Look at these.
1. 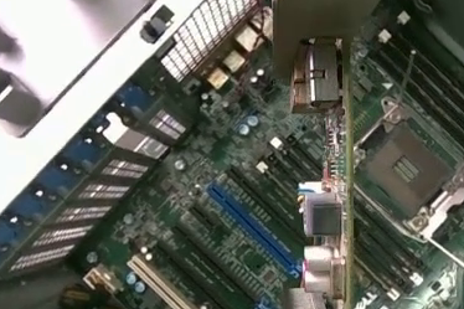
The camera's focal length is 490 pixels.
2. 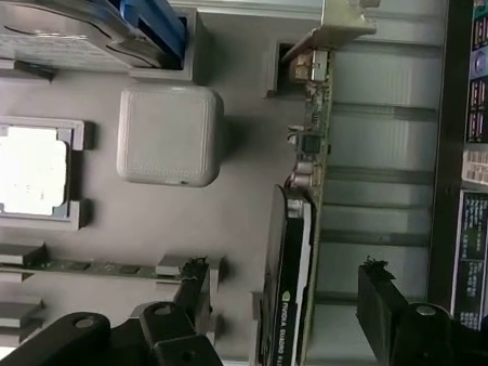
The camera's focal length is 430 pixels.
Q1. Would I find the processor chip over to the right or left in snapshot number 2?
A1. left

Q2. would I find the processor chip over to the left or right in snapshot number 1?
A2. right

